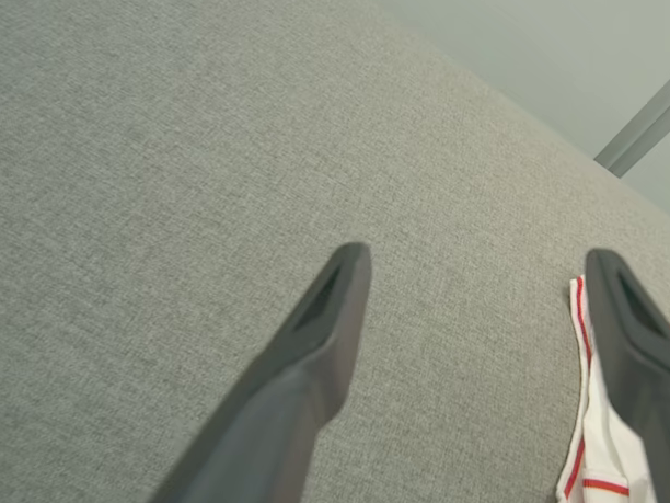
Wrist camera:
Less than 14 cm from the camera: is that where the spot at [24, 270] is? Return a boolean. False
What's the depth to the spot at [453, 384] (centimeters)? About 23.8 cm
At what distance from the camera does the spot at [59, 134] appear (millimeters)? About 240 mm
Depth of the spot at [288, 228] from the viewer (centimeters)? About 25.4 cm
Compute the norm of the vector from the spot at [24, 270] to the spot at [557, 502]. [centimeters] About 22.6 cm
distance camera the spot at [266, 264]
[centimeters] About 23.9 cm
